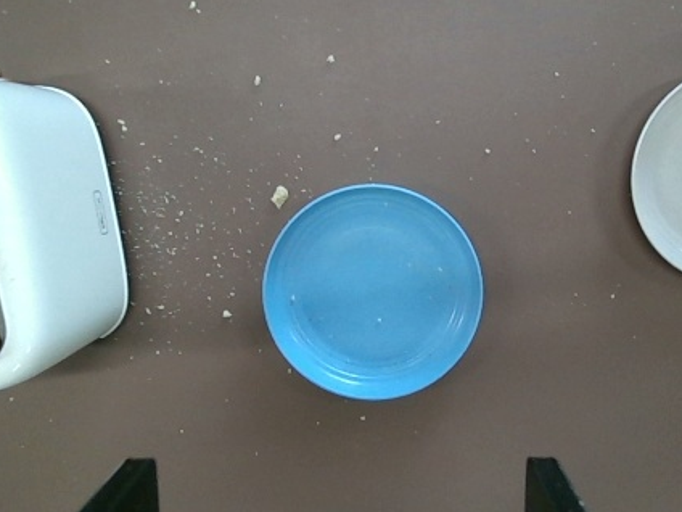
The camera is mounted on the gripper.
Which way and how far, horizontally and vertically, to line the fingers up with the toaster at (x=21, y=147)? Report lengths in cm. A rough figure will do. Left: 24cm, up: 10cm
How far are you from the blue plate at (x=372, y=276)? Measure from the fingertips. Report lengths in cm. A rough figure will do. 41cm
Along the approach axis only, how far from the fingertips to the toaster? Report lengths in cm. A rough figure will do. 27cm
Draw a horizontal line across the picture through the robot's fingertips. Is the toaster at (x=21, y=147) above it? Yes
